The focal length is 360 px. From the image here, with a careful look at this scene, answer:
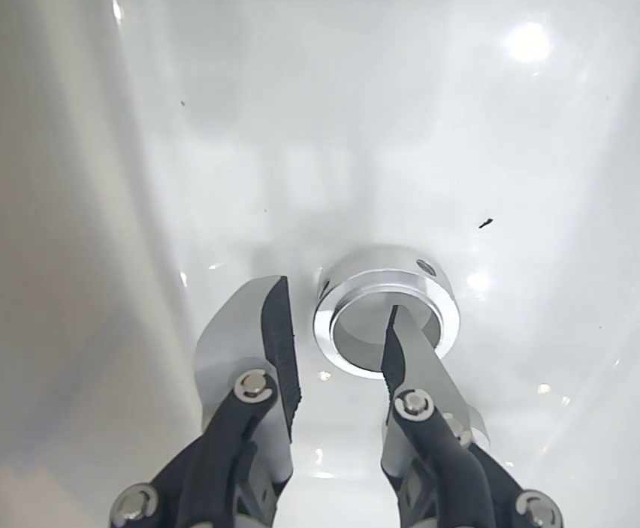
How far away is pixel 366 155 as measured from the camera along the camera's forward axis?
10.8 centimetres

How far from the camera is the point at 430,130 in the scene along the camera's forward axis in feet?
0.34

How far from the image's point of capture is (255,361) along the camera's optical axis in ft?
0.31

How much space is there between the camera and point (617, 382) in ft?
0.48

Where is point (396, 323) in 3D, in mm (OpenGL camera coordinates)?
(26, -20, -118)

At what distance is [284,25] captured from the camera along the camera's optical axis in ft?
0.31

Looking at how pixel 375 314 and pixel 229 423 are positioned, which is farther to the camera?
pixel 375 314

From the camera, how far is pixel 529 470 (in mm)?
183

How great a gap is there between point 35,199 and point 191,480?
3.31 inches

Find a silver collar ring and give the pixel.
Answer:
(412,274)

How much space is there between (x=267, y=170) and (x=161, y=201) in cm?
3.6

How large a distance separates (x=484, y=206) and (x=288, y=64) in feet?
0.23

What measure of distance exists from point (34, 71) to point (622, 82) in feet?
0.50

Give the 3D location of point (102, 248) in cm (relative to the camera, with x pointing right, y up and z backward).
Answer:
(-7.0, 0.5, -11.9)

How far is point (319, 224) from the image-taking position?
4.69 inches

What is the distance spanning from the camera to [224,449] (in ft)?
0.24

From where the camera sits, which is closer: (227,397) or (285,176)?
(227,397)

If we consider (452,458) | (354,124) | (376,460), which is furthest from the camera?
(376,460)
